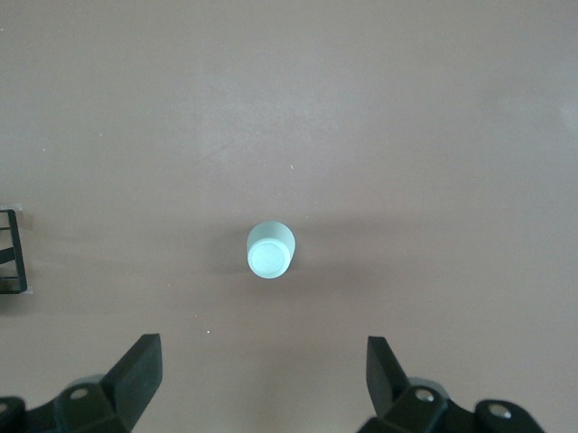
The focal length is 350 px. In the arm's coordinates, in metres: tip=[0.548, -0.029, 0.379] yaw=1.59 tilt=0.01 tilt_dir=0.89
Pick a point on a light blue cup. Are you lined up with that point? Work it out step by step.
Light blue cup: pixel (272, 239)
Where the gripper would land: (278, 228)
Error right in the picture ≈ -0.007 m
Error up in the picture ≈ -0.006 m
Picture right, in the arm's axes = (cos(yaw), sin(yaw)) = (cos(1.59), sin(1.59)) = (-0.019, 1.000)
Picture up, in the arm's axes = (-sin(yaw), cos(yaw)) = (-1.000, -0.019)
Move = error right × picture right + error up × picture up = -0.007 × (-0.019, 1.000) + (-0.006) × (-1.000, -0.019) = (0.006, -0.007) m
Target = tip + move = (0.548, -0.029) + (0.006, -0.007) = (0.554, -0.036) m
Distance to move = √(0.006² + (-0.007)²) = 0.009 m
Lined up (within 0.02 m)? 0.009 < 0.02, so yes
